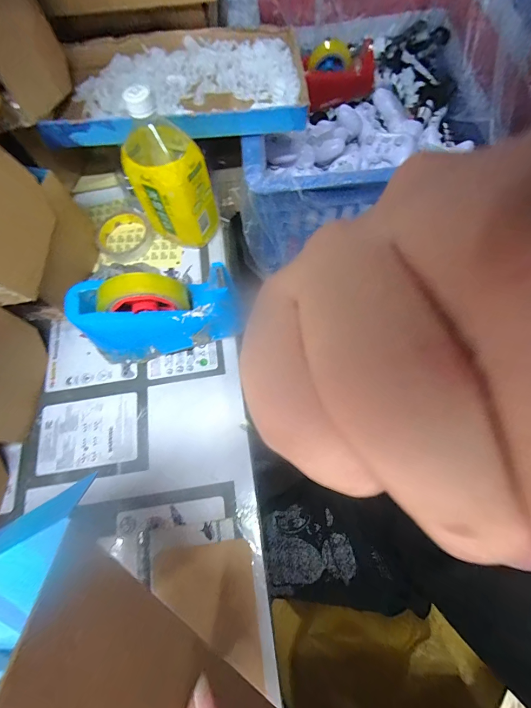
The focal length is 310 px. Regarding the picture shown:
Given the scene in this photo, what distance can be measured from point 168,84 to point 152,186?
0.681ft

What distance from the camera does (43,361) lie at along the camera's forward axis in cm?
44.5

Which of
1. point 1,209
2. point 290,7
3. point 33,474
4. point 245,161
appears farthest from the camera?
point 290,7

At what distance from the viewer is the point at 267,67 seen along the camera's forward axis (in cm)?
47.4

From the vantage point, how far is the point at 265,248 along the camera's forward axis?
0.53 m

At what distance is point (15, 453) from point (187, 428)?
8.87 inches

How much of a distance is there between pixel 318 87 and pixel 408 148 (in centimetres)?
39.7

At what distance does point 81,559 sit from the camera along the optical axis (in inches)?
5.47

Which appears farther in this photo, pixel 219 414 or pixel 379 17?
pixel 379 17

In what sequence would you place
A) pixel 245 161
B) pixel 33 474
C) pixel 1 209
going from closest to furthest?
pixel 1 209 < pixel 33 474 < pixel 245 161

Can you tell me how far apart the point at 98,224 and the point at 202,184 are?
9.42 inches

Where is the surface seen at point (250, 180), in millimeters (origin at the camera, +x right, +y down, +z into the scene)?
(-21, -234, 417)

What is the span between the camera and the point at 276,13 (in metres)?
0.83

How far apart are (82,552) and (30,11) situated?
62.5 centimetres

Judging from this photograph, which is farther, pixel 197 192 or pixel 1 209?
pixel 197 192

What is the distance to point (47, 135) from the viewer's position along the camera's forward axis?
1.364 feet

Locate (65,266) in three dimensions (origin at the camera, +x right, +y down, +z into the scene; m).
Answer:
(-0.279, -0.120, 0.424)

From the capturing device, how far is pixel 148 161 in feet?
1.30

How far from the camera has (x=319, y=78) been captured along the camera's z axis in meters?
0.81

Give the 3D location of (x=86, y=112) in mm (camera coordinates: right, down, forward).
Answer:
(-261, -351, 449)

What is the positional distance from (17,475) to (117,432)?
5.34 inches

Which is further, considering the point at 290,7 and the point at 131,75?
the point at 290,7

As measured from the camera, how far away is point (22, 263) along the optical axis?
352 millimetres
